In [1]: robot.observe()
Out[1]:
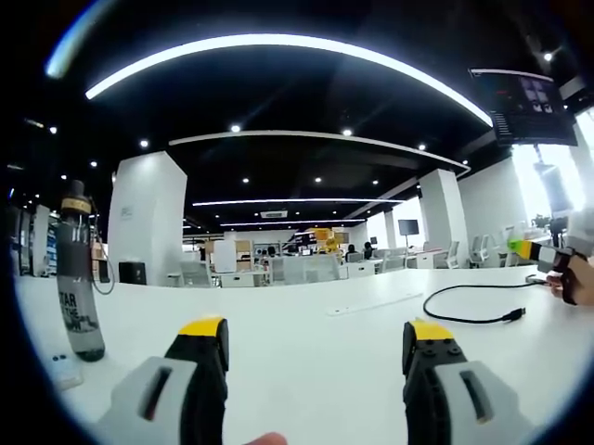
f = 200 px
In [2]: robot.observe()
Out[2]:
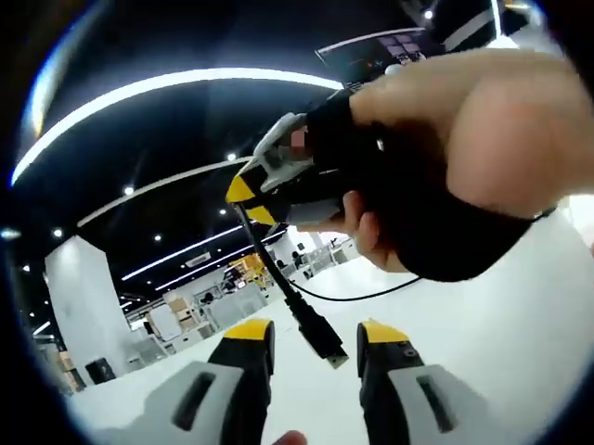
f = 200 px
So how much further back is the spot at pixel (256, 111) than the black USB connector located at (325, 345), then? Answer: 7ft
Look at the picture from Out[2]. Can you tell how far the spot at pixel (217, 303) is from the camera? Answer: 4ft
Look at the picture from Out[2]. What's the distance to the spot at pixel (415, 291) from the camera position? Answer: 1ft
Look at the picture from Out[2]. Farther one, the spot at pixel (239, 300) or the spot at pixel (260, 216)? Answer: the spot at pixel (239, 300)
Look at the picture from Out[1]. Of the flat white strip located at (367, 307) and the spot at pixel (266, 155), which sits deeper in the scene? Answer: the spot at pixel (266, 155)
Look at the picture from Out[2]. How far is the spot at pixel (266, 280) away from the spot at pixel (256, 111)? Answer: 8ft
